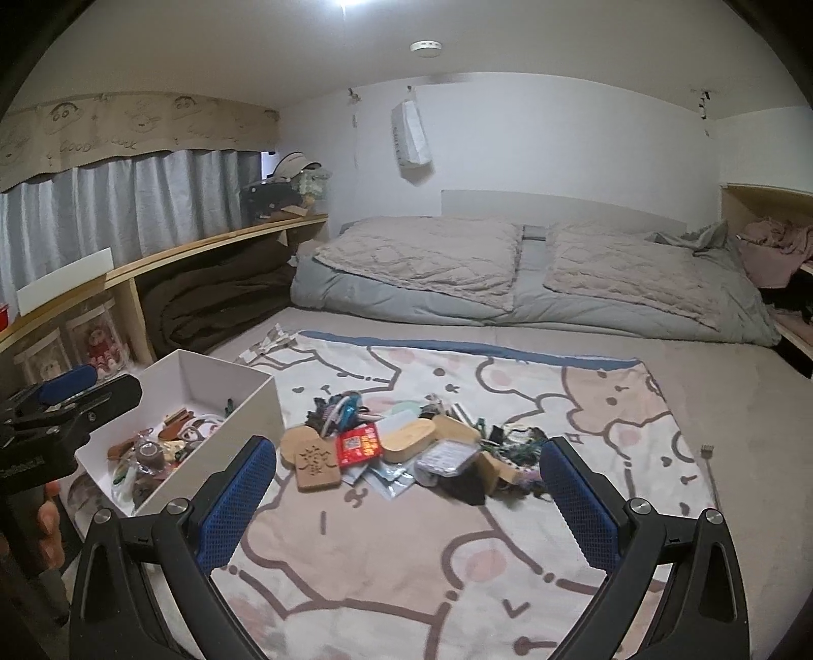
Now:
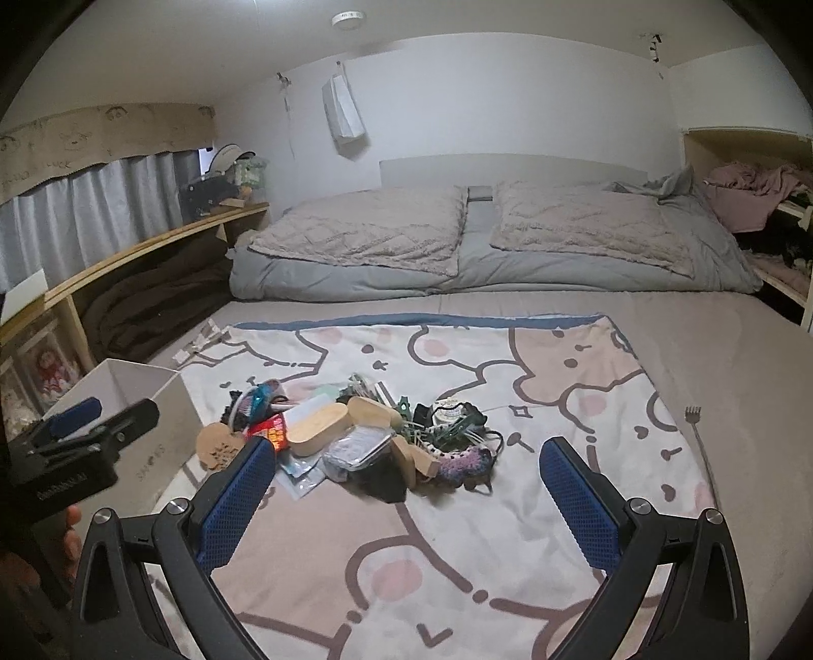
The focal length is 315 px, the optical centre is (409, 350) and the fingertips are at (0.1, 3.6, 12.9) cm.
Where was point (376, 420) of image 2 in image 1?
[462, 436]
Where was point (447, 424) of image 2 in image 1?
[519, 444]
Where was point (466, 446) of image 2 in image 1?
[533, 462]
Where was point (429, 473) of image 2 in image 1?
[512, 482]
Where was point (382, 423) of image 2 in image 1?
[467, 440]
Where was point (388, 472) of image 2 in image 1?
[471, 480]
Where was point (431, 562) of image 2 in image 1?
[512, 552]
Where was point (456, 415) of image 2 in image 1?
[525, 437]
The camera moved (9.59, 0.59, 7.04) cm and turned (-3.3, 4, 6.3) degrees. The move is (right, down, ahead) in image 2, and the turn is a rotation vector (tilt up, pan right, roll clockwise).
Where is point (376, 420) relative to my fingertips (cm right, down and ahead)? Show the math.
Same point in image 1: (462, 436)
Lens distortion: small
With the camera's turn undone = (462, 436) rotated by (3.3, -4, -6.3) degrees = (447, 411)
Parallax in x = 447 − 376 = 71 px
Pixels from centre = 447 − 409 = 38 px
Depth = (focal length × move right − pixels from centre × move ahead) / parallax = (315 × 9.59 − 38 × 7.04) / 71 = (3020.85 − 267.52) / 71 = 2753.33 / 71 = 38.8 cm
Right of the camera ≈ -4.1 cm
Down from the camera ≈ 8.8 cm
Offset = (right, down, depth) − fingertips = (-4.1, 8.8, 38.8) − (0.1, 3.6, 12.9) = (-4.2, 5.2, 25.9) cm
Between the fingers? no
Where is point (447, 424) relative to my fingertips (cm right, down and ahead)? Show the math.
Same point in image 1: (519, 444)
Lens distortion: too large to triangulate
Depth ≈ 36.7 cm
Right of the camera ≈ 4.6 cm
Down from the camera ≈ 8.9 cm
Offset = (right, down, depth) − fingertips = (4.6, 8.9, 36.7) − (0.1, 3.6, 12.9) = (4.5, 5.3, 23.8) cm
Between the fingers? no
